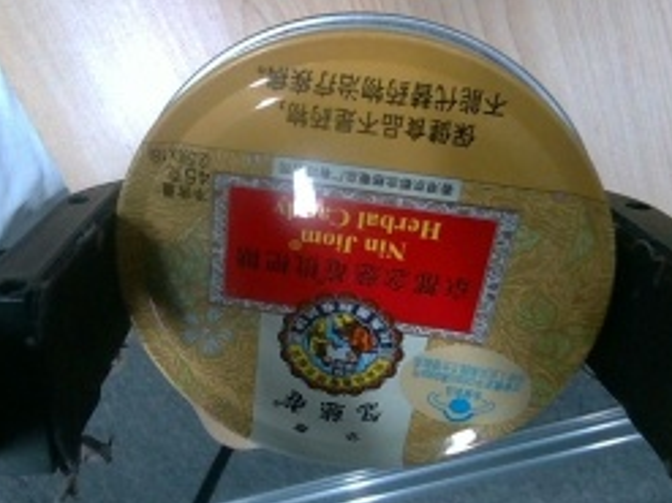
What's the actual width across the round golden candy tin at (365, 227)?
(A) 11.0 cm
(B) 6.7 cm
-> B
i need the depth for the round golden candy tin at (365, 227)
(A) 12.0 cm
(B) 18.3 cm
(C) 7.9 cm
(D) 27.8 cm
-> C
